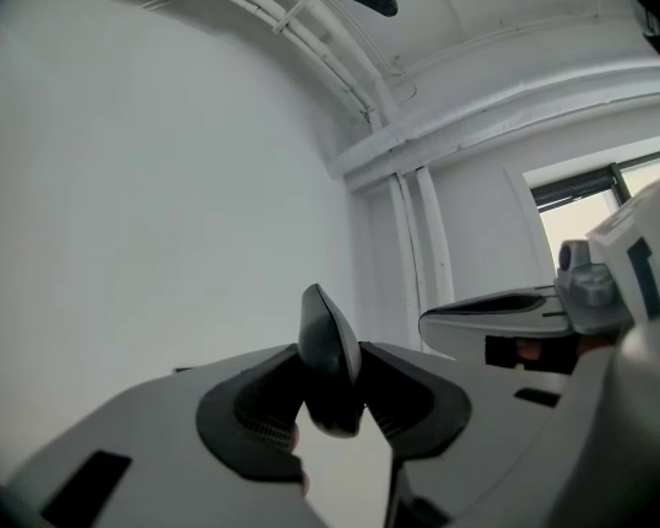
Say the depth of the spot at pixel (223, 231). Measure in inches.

23.6 in

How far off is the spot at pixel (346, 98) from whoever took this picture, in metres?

1.390 m

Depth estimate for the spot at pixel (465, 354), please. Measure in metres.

0.095 m

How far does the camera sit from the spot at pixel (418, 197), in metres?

1.103 m

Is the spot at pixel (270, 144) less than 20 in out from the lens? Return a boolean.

false

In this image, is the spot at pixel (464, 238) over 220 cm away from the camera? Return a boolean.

false

